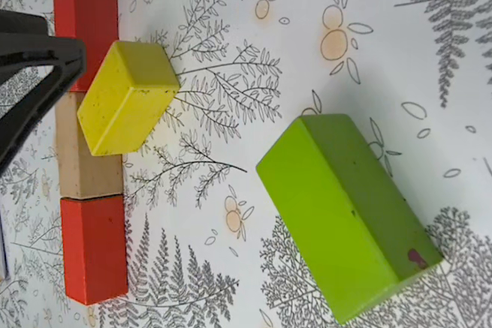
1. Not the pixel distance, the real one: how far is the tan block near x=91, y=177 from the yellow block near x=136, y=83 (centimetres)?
approximately 8.1 centimeters
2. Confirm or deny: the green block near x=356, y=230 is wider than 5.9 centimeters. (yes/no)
no
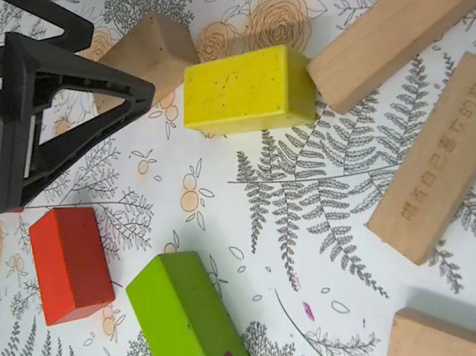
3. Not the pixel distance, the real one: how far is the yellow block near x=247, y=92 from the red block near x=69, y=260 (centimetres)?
approximately 15.2 centimeters
